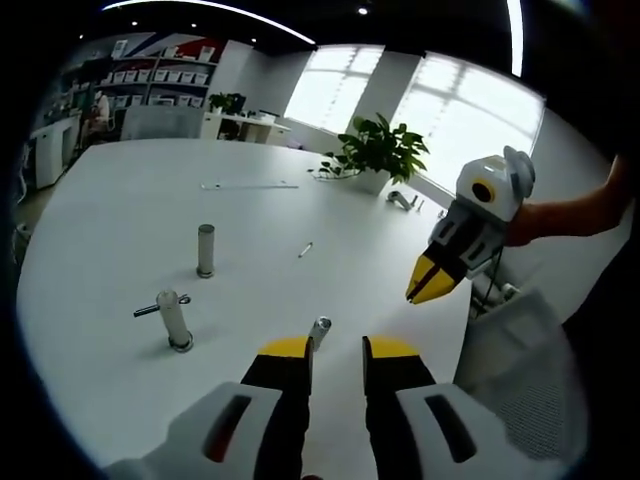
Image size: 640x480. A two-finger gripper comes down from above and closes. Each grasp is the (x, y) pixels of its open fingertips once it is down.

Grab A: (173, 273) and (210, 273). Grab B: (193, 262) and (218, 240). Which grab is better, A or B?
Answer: B

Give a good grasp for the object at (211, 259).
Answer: [[189, 250], [222, 251]]

